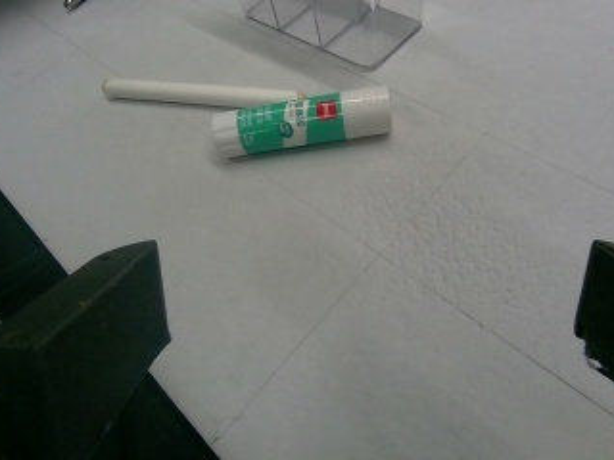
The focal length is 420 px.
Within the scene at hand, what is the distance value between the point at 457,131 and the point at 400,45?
0.083 metres

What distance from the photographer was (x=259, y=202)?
22.5 cm

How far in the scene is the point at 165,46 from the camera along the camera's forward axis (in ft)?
1.040

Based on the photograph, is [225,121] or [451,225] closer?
[451,225]

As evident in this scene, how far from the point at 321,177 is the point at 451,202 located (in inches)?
2.73

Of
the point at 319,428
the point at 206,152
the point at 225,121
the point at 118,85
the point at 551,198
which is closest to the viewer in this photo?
the point at 319,428

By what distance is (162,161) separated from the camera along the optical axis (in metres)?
0.256

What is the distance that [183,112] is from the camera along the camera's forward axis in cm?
27.5

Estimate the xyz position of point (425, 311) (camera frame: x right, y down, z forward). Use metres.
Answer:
(0.051, 0.035, 0.178)

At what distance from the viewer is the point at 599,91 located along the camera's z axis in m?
0.218

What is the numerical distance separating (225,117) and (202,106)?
0.056 meters

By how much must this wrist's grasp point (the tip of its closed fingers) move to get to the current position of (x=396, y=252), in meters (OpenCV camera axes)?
(0.027, 0.004, 0.083)

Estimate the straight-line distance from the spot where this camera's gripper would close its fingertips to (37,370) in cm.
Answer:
7.6

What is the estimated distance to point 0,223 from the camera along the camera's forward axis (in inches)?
11.22

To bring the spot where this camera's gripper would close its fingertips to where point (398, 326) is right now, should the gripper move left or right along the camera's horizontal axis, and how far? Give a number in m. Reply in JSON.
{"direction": "right", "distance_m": 0.024}

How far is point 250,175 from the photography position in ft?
0.776

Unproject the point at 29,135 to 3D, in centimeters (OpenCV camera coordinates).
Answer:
(-18.8, -6.5, 29.4)

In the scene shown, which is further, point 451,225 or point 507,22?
point 507,22

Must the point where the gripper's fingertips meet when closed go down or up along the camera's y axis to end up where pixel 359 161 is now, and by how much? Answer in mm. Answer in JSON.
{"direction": "up", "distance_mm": 43}

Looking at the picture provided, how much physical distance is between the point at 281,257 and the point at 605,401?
0.145 metres

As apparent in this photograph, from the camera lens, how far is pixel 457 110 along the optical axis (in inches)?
9.08

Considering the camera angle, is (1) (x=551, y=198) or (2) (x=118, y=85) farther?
(2) (x=118, y=85)

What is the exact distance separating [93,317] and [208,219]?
16.1 centimetres

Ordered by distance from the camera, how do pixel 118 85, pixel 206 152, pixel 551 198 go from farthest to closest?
1. pixel 118 85
2. pixel 206 152
3. pixel 551 198

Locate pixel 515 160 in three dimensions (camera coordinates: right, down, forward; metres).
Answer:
(0.107, -0.036, 0.207)

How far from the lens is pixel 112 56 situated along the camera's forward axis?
32.4cm

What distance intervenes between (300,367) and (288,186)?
9.6 cm
